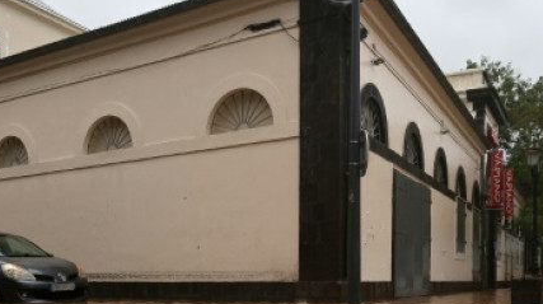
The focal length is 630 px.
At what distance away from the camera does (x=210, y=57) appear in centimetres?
1230

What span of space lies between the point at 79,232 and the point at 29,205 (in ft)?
5.61

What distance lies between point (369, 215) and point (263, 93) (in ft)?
10.1

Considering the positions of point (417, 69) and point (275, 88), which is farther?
point (417, 69)

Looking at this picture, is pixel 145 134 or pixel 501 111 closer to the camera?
pixel 145 134

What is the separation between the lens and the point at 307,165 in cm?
1102

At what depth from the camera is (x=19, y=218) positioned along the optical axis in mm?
14131

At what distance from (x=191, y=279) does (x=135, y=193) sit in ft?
7.24

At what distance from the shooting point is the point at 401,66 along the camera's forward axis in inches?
606

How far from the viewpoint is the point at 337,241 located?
34.7 feet

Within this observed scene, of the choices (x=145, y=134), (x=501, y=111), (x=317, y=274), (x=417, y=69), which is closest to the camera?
(x=317, y=274)

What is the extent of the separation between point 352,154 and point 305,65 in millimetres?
1953

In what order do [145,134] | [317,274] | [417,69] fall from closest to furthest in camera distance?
[317,274]
[145,134]
[417,69]

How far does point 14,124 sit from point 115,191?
12.1 ft

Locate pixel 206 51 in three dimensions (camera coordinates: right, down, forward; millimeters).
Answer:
(-1282, -1918, 12350)

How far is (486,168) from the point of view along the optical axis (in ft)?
87.0

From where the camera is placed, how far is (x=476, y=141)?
25335 mm

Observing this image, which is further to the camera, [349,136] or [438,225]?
[438,225]

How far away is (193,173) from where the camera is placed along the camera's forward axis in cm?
1203

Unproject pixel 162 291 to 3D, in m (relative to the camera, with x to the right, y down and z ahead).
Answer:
(-2.13, 2.73, 11.94)

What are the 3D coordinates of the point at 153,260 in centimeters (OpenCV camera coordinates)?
(-236, 215, 1223)

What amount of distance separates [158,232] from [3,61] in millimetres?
6035

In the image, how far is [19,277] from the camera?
8977mm
